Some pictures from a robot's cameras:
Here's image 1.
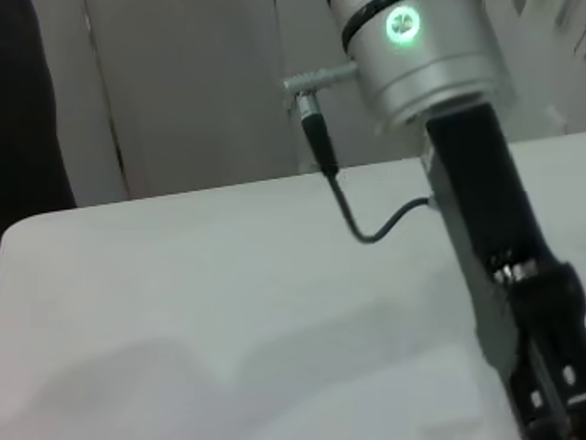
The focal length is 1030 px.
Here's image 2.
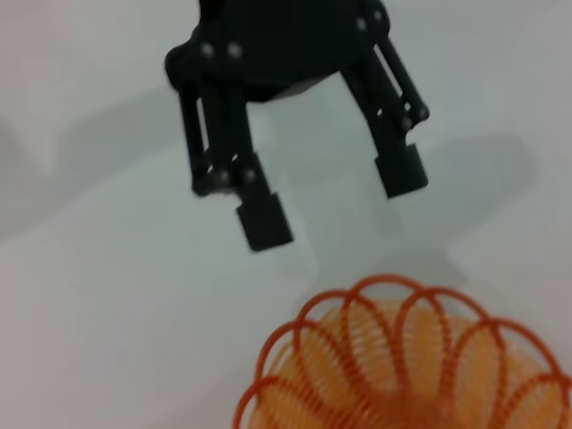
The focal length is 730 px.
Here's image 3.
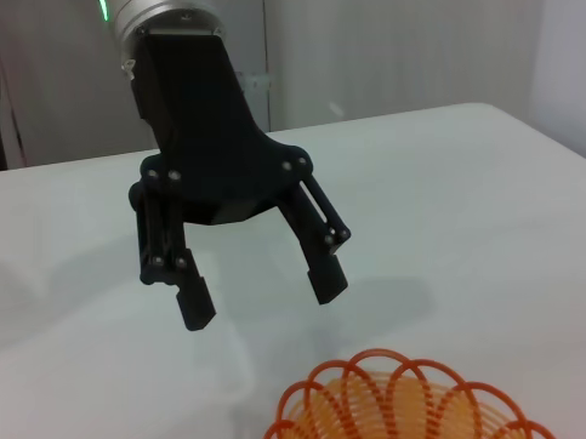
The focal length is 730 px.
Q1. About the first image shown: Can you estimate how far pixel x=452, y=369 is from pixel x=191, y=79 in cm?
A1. Around 145 cm

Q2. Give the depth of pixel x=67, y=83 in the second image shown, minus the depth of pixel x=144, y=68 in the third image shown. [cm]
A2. 18 cm

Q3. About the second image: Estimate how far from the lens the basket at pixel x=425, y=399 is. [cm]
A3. Around 31 cm

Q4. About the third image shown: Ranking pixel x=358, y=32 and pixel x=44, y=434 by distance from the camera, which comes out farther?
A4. Pixel x=358, y=32

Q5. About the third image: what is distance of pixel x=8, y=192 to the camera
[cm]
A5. Around 69 cm

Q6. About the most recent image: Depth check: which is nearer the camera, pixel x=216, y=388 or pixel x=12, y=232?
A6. Pixel x=216, y=388

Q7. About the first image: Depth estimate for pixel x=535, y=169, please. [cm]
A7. Around 77 cm

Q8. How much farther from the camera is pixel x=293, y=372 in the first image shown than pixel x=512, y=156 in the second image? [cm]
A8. 9 cm

